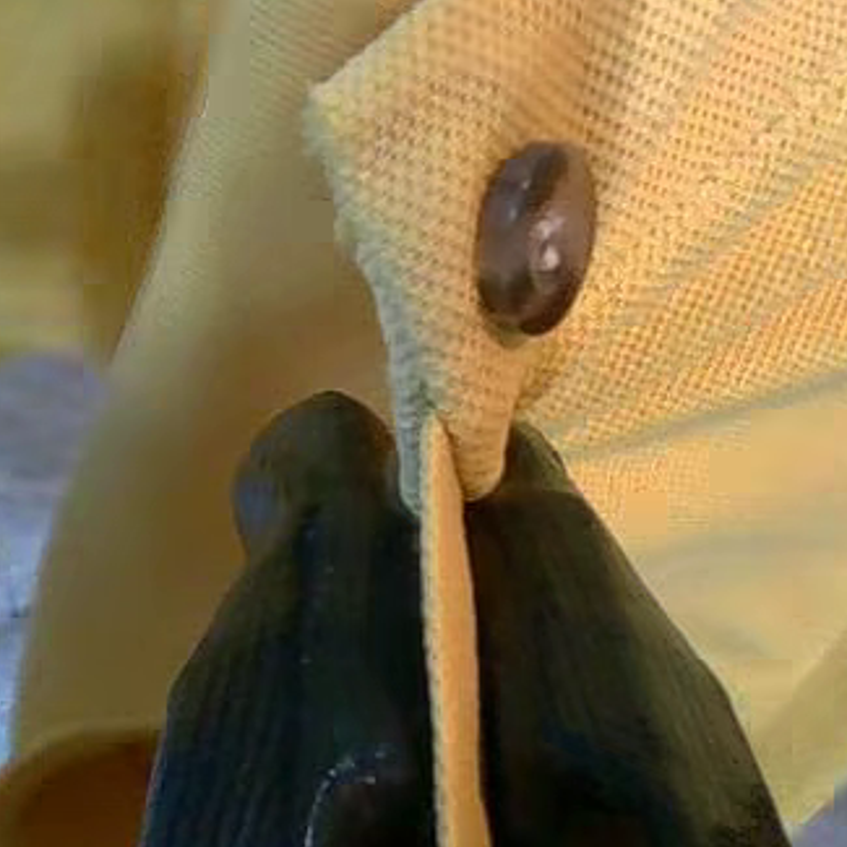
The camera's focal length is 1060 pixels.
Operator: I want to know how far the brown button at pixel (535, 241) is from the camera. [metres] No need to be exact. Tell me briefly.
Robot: From the viewpoint of this photo, the brown button at pixel (535, 241) is 0.06 m away.
